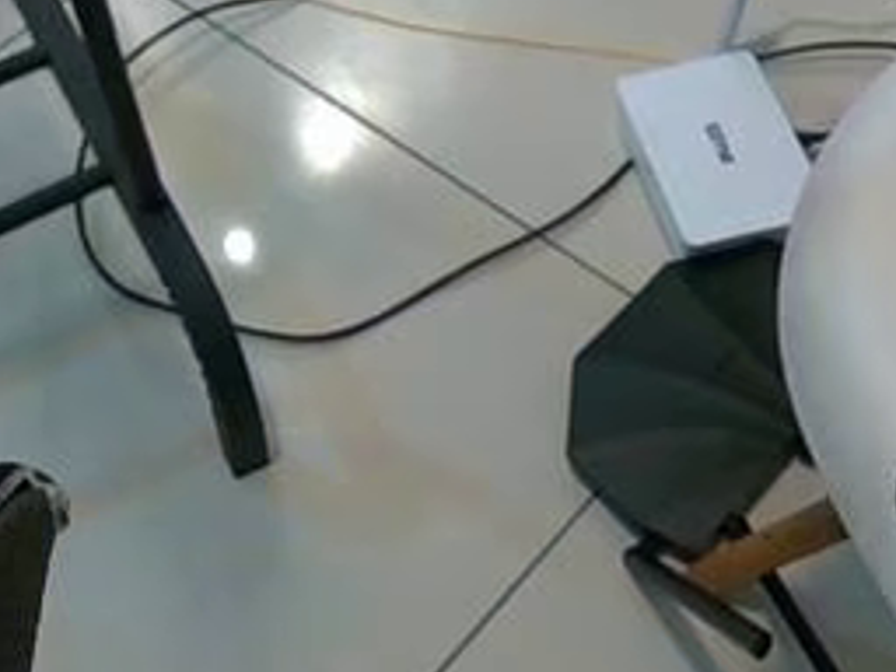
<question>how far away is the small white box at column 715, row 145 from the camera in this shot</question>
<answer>roughly 37.7 in</answer>
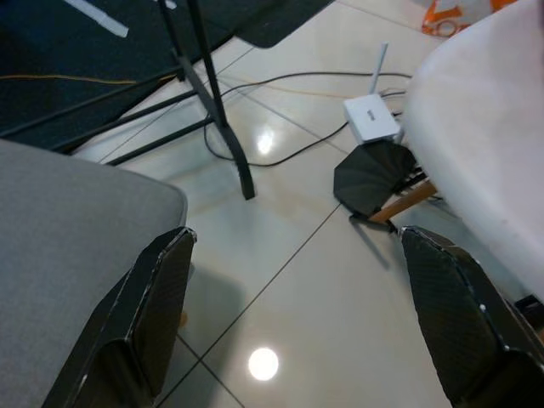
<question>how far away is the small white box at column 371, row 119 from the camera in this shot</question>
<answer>roughly 35.2 in</answer>
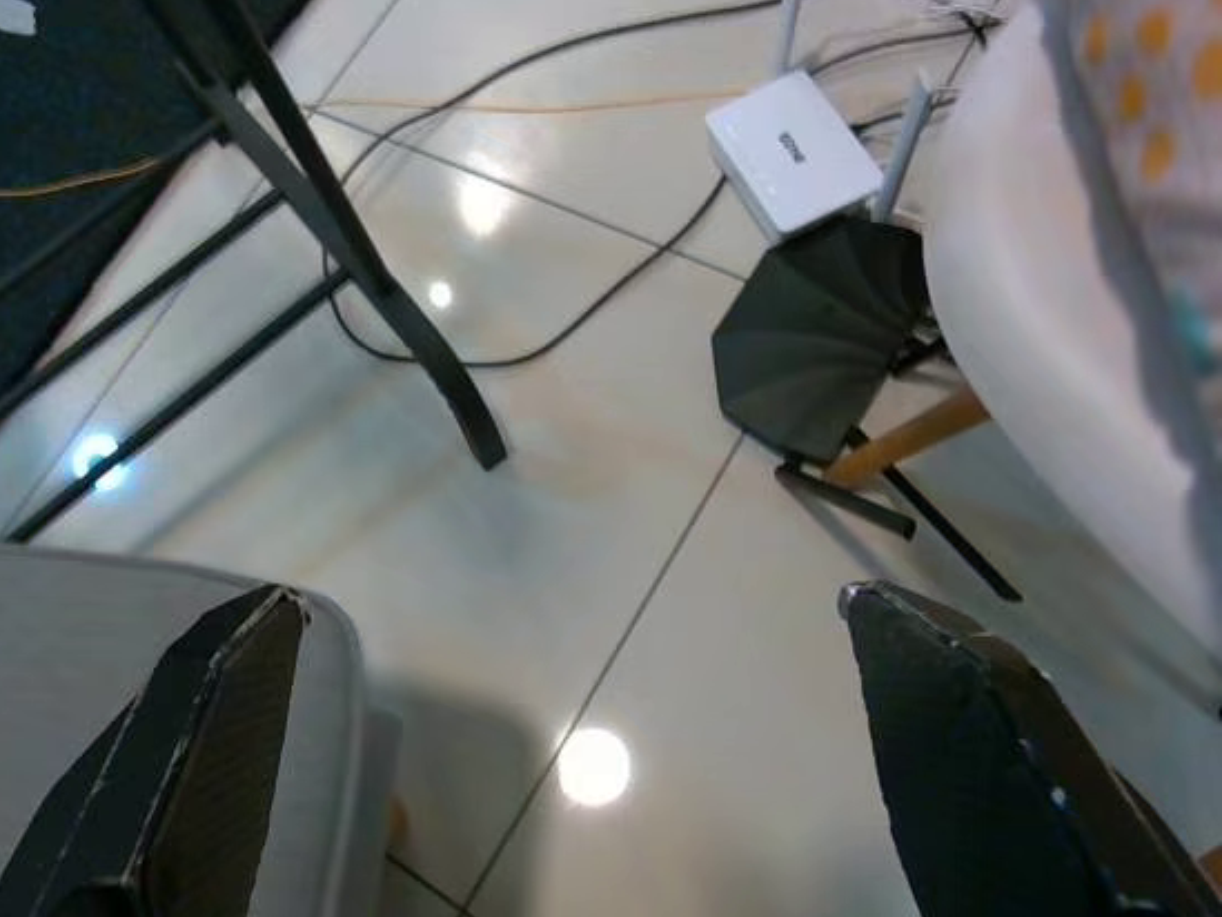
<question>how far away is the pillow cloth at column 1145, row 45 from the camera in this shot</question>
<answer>roughly 13.9 in</answer>
